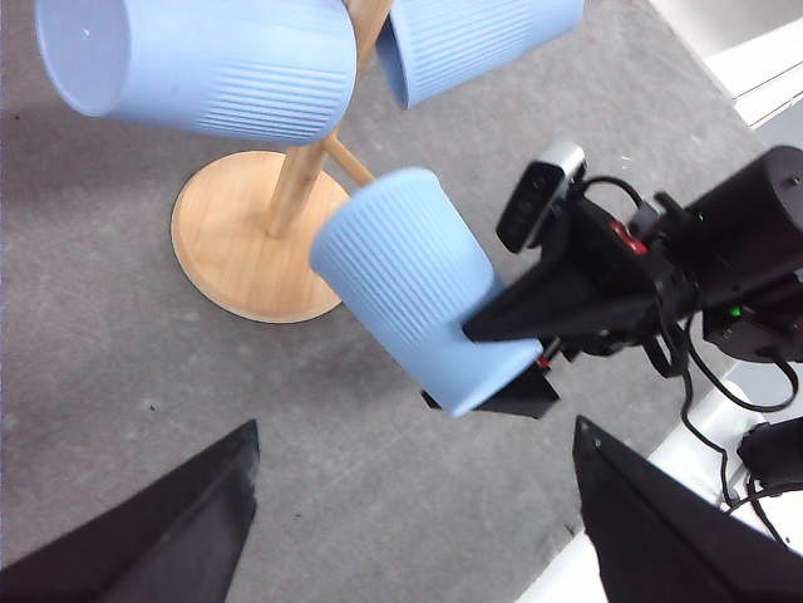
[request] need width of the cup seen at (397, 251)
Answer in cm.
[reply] 7 centimetres
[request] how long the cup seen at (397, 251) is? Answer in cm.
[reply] 11 centimetres
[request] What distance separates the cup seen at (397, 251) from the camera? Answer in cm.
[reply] 25 centimetres
